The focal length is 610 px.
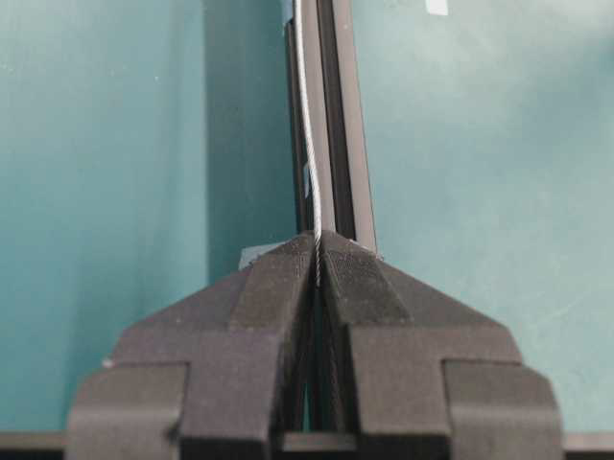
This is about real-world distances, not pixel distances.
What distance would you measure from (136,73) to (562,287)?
0.608 feet

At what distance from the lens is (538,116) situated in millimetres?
271

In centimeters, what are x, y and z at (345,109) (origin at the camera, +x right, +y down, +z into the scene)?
(1.6, -3.8, 20.2)

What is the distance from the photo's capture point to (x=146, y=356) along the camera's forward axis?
0.079m

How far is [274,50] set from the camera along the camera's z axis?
245 mm

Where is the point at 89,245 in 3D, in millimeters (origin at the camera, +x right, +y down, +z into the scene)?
(-68, 6, 199)

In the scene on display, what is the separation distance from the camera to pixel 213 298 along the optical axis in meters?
0.107

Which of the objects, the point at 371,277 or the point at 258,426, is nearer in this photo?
the point at 258,426

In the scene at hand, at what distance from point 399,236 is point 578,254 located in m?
0.080

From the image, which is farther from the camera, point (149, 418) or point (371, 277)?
point (371, 277)

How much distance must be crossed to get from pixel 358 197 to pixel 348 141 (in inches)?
0.79

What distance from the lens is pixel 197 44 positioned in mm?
237

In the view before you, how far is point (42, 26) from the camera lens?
22.1cm

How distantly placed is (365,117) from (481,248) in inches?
2.74

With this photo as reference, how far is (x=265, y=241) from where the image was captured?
0.708 ft

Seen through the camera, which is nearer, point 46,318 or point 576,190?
point 46,318

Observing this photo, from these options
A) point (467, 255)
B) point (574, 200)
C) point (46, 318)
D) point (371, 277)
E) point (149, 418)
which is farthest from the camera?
point (574, 200)

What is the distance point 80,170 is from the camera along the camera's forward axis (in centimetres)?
20.7

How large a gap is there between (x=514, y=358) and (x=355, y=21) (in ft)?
0.690

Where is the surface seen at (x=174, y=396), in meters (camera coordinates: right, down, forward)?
(-0.014, 0.020, 0.070)

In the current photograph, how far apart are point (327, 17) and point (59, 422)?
0.159m

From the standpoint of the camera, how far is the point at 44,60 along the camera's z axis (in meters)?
0.217

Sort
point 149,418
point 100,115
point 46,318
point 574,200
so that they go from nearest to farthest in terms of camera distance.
point 149,418, point 46,318, point 100,115, point 574,200
